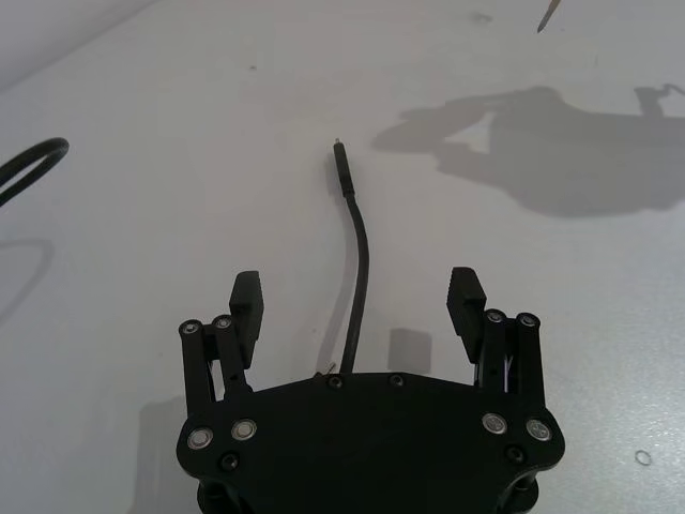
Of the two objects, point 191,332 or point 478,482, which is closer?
point 478,482

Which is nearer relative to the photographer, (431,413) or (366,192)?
(431,413)

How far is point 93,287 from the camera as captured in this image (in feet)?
0.852

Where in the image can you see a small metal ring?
[642,459]

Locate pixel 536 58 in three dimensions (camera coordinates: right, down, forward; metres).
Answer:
(0.144, -0.148, 0.308)

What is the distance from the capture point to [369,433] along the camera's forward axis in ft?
0.344

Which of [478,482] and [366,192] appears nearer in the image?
[478,482]

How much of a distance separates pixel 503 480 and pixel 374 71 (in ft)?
1.010

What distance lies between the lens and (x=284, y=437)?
4.12 inches

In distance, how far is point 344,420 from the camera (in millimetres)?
108

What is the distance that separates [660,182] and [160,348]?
298mm

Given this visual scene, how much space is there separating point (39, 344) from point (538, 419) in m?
0.266

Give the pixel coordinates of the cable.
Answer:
[363,252]

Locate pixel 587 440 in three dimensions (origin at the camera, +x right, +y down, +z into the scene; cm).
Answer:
(10.6, 7.8, 18.0)

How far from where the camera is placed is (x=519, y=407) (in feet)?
0.363

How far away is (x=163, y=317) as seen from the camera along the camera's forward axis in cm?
24.2

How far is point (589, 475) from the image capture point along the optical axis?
0.173 m

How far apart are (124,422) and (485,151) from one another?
26.0 centimetres

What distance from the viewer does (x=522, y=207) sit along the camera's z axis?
24.4 cm
